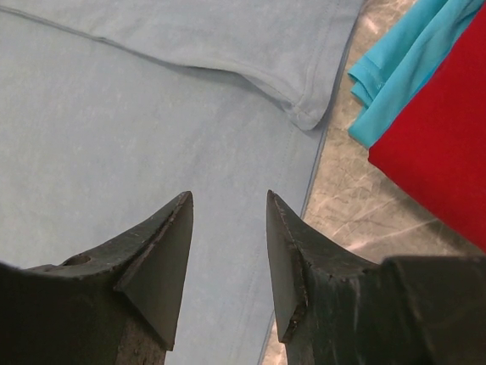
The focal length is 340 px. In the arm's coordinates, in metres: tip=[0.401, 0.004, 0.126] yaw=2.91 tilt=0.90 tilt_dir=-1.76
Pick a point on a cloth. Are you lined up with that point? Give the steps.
Cloth: at (441, 150)
Spot straight below the gripper: (242, 186)
Offset right in the image ≈ 0.118 m
Offset up in the image ≈ 0.024 m
Image right, in the arm's axes = (cos(yaw), sin(yaw)) = (cos(2.91), sin(2.91)) = (-0.973, 0.230)
Image up, in the arm's axes = (-sin(yaw), cos(yaw)) = (-0.230, -0.973)
Move = offset right × image right + offset up × image up = 0.118 × (-0.973, 0.230) + 0.024 × (-0.230, -0.973) = (-0.120, 0.004) m
Target = tip + move = (0.401, 0.004) + (-0.120, 0.004) = (0.281, 0.008) m
Length of the move = √((-0.120)² + 0.004²) = 0.120 m
Lined up (within 0.02 m)? 0.120 ≥ 0.02, so no
